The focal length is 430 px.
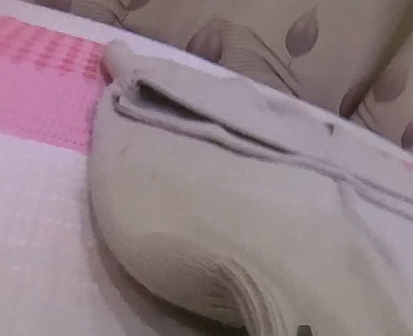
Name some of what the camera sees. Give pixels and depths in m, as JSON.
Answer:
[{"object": "beige garment", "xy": [229, 174], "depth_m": 0.303}]

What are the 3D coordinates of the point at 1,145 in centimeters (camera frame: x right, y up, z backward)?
(-13.0, 1.8, -24.9)

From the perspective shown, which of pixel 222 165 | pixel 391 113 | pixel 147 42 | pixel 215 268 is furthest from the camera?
pixel 391 113

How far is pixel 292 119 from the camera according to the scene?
1.642ft

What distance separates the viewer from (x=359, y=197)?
1.251 ft

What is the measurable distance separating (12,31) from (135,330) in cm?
41.9

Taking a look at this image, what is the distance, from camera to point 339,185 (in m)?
0.379

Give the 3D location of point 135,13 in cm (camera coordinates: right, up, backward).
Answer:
(-11.1, 23.0, -60.5)

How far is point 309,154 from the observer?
1.346ft

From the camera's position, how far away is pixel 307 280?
22.4 centimetres

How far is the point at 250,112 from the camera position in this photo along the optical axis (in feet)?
1.449

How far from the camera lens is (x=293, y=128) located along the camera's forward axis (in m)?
0.465

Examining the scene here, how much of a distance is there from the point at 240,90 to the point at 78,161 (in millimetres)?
277

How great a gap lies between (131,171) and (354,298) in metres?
0.149

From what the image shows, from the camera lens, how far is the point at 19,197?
21.0 centimetres

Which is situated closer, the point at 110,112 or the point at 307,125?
the point at 110,112

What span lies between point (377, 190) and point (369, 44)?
365 millimetres

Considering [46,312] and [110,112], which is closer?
[46,312]
